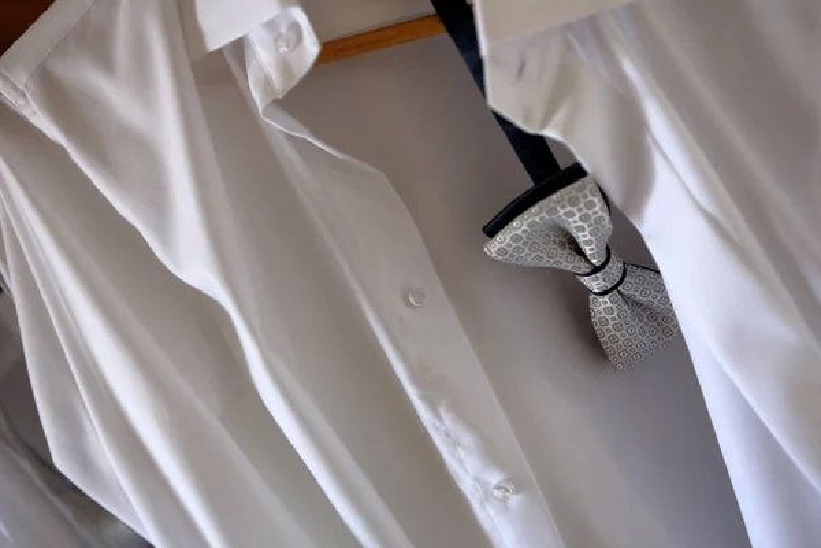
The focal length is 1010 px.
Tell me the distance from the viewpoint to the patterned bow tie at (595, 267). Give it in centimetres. 58.7 centimetres.
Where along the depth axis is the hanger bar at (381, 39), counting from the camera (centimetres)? 58.1 centimetres.
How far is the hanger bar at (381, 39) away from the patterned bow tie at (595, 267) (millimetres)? 181 millimetres.
